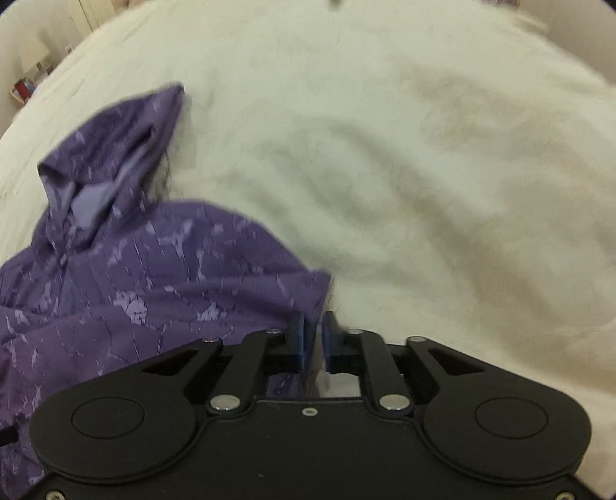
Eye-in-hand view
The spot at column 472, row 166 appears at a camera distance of 169 millimeters.
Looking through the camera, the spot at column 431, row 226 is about 162 millimeters away.
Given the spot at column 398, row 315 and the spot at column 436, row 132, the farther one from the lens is the spot at column 436, row 132.
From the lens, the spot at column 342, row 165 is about 200 millimeters away.
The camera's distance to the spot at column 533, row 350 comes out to 111 millimeters.
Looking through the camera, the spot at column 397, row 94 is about 225 millimeters away.
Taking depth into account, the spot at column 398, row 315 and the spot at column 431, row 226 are 57 millimeters apart.
